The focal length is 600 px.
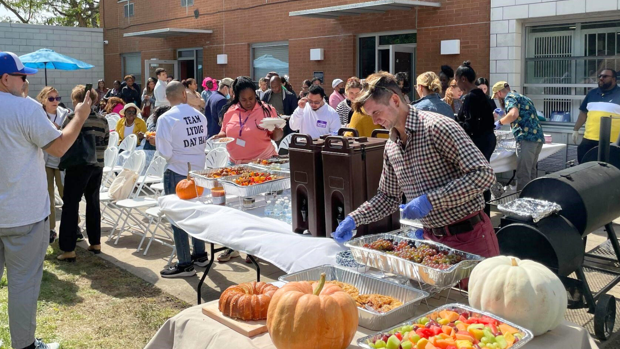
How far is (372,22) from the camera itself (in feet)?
43.5

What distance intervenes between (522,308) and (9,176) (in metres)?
3.04

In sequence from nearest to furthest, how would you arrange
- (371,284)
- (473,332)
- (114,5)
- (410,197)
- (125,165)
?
1. (473,332)
2. (371,284)
3. (410,197)
4. (125,165)
5. (114,5)

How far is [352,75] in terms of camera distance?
1385 centimetres

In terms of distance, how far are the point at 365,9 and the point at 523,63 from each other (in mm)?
3388

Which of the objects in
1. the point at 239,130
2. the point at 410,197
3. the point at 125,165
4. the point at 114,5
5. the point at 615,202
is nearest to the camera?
the point at 410,197

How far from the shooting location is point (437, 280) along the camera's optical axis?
2.69 metres

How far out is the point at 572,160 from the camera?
10192mm

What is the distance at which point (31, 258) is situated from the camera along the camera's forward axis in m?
3.91

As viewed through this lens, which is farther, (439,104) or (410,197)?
(439,104)

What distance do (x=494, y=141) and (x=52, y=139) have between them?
4982 millimetres

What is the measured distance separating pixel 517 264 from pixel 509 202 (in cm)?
144

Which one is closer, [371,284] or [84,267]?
[371,284]

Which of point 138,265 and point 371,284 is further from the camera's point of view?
point 138,265

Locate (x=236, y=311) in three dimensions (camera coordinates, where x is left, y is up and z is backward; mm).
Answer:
(317, -587, -2610)

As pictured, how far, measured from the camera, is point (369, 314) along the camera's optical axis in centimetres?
248

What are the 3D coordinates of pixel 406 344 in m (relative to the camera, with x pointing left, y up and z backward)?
(-0.34, -0.59, -2.10)

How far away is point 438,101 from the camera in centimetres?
640

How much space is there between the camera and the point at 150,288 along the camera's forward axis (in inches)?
225

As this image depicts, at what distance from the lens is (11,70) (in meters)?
3.76

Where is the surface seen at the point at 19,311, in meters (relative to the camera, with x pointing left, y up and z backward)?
(1.87, -0.88, -3.94)

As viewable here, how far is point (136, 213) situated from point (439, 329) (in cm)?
729

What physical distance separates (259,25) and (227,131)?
35.0ft
